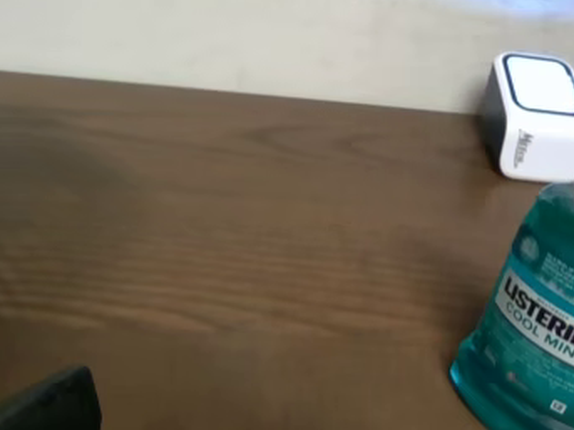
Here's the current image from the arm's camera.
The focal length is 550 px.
Query: Report the depth value at point x=322, y=34. A rough figure will do.
Result: about 57 centimetres
Query: So how far away from us is point x=30, y=2 in this picture? A rough figure will do.
Result: about 57 centimetres
Query: Point x=243, y=420 from point x=260, y=265, distance? A rough figure will do.
Result: about 12 centimetres
